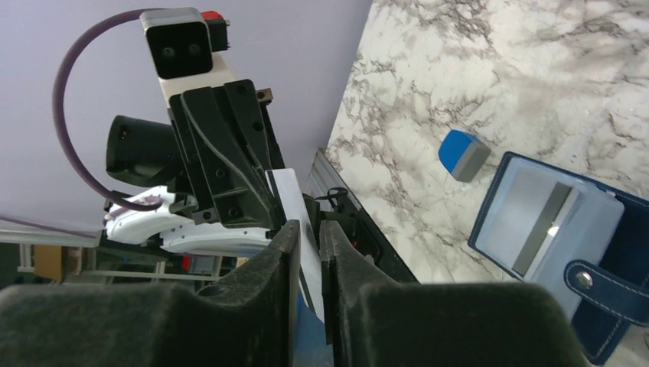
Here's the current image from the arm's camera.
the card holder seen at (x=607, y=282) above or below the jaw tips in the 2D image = below
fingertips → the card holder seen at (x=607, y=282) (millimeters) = 175
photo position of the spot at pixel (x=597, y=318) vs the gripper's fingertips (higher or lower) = lower
